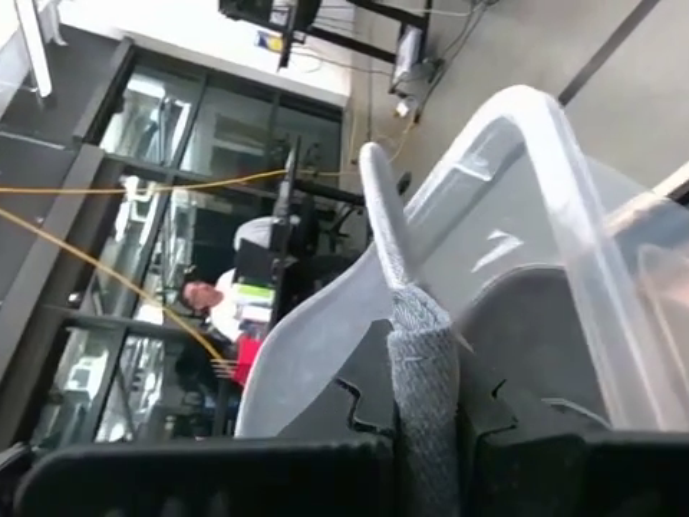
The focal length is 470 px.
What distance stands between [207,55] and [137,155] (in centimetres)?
132.4

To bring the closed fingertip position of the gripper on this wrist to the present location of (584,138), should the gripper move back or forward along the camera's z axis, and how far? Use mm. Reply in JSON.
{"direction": "forward", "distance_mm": 1466}

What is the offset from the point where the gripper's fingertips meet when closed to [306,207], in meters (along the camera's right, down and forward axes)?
(-0.322, -0.436, 3.746)

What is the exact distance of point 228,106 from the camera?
16.720 feet

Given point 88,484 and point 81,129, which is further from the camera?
point 81,129

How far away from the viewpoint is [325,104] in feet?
18.28

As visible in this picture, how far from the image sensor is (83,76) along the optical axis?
13.861ft

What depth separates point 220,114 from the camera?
16.386 ft

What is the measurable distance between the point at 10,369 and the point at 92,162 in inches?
67.83

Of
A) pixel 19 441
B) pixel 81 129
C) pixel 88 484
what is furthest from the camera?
pixel 81 129

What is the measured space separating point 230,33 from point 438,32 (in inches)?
102.62

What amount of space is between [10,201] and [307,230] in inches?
86.37

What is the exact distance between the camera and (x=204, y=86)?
16.419 feet

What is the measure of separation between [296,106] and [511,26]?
3549mm

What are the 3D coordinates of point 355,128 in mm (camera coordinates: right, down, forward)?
(122, -1388, 4994)

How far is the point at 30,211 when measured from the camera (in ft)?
11.61

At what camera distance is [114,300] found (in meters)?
3.63

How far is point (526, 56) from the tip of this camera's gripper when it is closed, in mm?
2320

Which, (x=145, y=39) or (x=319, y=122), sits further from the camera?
(x=319, y=122)

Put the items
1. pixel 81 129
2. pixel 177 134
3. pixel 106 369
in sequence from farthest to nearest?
pixel 177 134 > pixel 81 129 > pixel 106 369

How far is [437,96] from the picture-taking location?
3.06 metres

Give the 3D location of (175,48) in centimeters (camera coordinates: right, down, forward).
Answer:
(-168.8, -211.0, 473.5)

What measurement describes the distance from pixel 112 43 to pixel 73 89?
2.266 ft

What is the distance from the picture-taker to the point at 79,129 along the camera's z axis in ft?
13.02

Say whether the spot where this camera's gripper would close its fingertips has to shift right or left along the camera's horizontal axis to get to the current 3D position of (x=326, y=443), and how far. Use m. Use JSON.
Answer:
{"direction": "left", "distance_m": 0.017}

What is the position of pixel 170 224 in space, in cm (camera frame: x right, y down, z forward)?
(-150.7, -29.2, 410.4)

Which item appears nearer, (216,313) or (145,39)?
(216,313)
